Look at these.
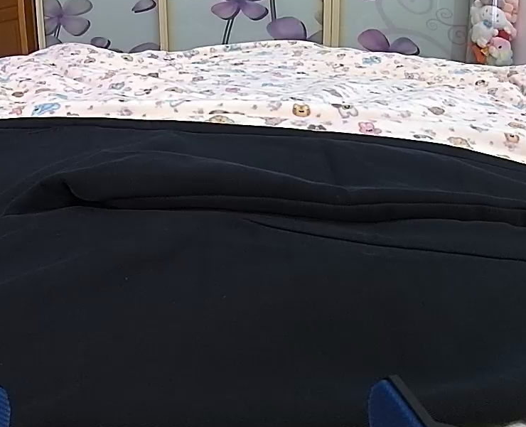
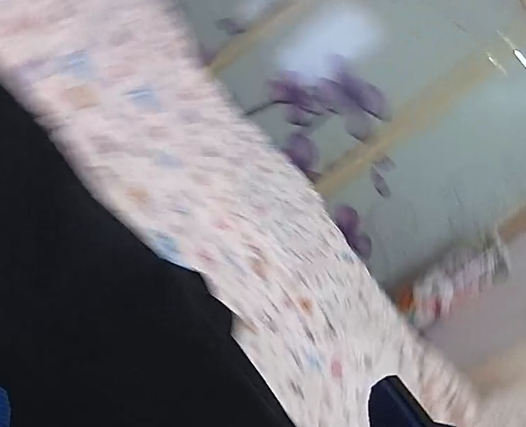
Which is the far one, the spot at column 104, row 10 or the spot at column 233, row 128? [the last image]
The spot at column 233, row 128
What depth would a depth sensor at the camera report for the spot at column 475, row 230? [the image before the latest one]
About 30.8 cm
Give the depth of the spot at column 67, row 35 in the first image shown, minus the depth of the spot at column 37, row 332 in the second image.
195.6 cm
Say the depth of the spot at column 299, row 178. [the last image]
About 142.0 cm
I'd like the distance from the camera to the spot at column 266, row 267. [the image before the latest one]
About 24.4 cm
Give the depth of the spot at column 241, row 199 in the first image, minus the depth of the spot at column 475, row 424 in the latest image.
-84.7 cm
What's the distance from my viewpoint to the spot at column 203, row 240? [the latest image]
About 48.2 cm
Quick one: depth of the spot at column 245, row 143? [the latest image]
About 113.0 cm
